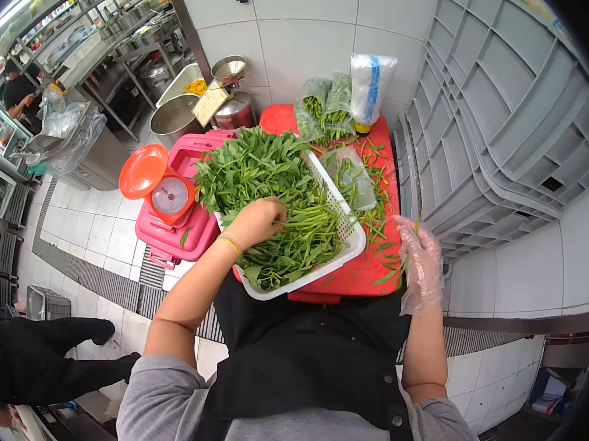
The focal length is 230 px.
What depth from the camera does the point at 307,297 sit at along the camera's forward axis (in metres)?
0.652

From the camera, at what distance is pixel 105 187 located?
4.495 feet

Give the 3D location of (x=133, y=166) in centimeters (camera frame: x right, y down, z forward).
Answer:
(-43.4, -15.2, 49.0)

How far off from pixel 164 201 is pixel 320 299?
0.544m

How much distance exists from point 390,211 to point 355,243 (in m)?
0.196

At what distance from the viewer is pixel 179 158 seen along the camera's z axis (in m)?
0.702

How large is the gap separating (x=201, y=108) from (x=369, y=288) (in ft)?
2.798

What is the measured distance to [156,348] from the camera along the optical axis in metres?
0.270

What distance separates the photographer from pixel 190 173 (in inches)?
27.94

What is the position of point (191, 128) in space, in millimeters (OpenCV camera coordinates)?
(-427, -396, 833)

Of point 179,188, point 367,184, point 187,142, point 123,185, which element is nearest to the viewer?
point 123,185

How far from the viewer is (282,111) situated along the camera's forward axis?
2.627 ft

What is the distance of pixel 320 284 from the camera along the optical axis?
59.3cm

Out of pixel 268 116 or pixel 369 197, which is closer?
pixel 369 197

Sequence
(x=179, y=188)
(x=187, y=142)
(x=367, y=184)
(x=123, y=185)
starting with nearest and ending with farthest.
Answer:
1. (x=123, y=185)
2. (x=179, y=188)
3. (x=367, y=184)
4. (x=187, y=142)

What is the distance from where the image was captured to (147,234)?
629 mm

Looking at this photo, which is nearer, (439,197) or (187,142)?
(439,197)

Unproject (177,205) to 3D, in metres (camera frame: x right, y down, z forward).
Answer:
(-0.336, -0.046, 0.594)

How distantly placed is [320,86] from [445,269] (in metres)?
0.895

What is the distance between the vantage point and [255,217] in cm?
42.6

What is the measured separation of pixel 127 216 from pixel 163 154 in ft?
3.812

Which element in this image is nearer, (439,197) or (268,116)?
(439,197)

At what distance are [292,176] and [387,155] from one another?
1.181 feet
